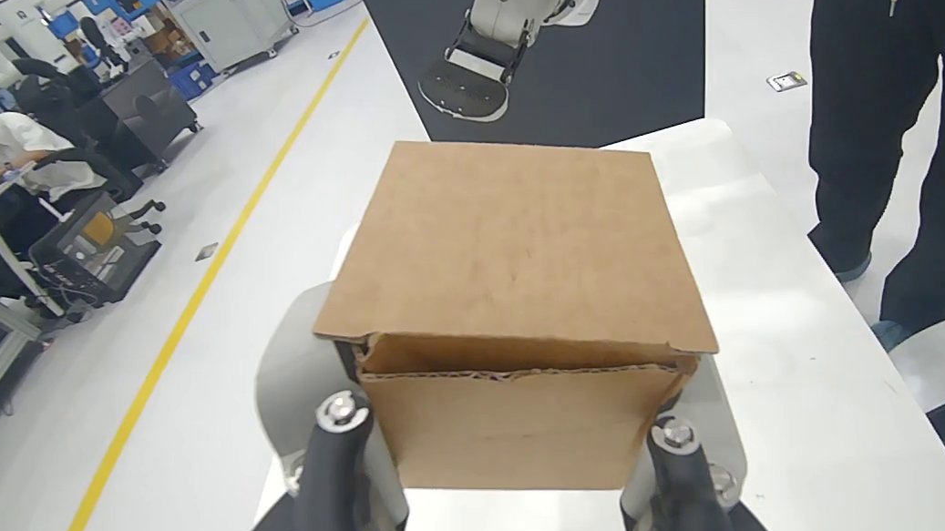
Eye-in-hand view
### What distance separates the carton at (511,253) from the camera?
10.8 cm or so.

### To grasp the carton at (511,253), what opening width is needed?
Somewhere near 8.7 cm.

